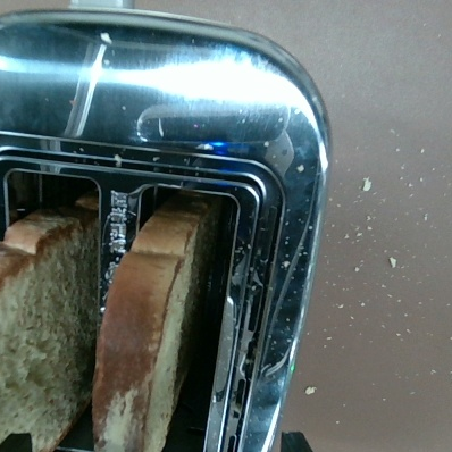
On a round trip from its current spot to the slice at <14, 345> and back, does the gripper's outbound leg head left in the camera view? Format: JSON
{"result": "yes"}
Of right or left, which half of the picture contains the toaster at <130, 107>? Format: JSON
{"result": "left"}
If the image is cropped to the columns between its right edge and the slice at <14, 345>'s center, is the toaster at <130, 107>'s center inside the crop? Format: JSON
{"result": "yes"}
